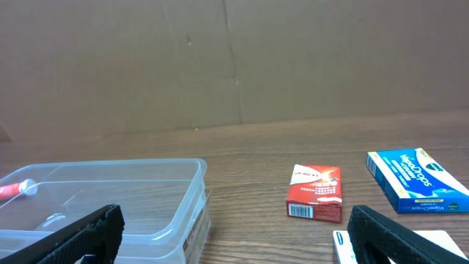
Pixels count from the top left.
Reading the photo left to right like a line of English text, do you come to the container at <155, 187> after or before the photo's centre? Before.
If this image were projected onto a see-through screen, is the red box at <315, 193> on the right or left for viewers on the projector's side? Right.
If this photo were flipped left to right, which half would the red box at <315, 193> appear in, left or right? Left.
